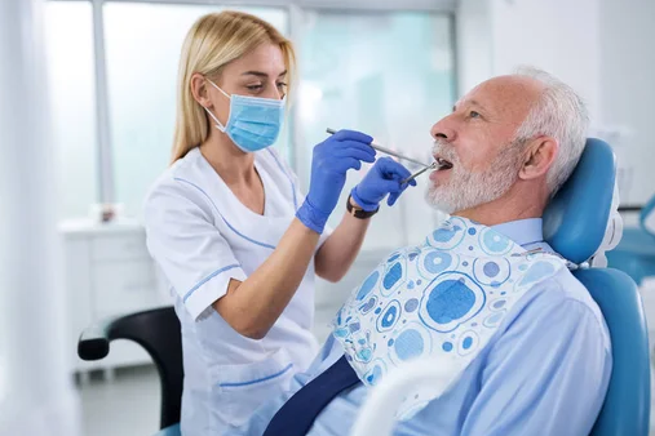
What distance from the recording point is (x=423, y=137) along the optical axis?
164 inches

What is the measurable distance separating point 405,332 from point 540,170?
0.40 meters

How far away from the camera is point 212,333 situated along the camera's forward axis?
1.28 metres

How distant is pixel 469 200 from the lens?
1205 mm

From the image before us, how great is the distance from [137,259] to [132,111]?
1.01 m

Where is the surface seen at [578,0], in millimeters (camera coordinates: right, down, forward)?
(1662, -1445, 4015)

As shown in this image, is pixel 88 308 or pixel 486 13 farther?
pixel 486 13

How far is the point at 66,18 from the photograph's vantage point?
3419 millimetres

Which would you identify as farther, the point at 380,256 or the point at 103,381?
the point at 380,256

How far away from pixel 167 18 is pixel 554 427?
340 cm

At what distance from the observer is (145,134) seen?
3630mm

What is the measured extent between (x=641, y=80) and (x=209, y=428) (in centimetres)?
407

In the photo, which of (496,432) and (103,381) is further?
(103,381)

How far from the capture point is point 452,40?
4249mm

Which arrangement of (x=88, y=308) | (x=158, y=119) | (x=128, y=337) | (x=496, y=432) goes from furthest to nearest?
1. (x=158, y=119)
2. (x=88, y=308)
3. (x=128, y=337)
4. (x=496, y=432)

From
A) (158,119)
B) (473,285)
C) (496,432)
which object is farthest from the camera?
(158,119)

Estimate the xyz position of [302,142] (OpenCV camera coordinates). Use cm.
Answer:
(-16, -49, 392)

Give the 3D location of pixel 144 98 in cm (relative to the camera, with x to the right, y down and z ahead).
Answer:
(-111, -72, 360)

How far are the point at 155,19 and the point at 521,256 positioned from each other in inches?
123

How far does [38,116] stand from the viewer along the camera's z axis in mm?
321

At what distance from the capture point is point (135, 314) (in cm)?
138

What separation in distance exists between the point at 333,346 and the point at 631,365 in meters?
0.57

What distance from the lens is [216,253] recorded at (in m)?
1.18
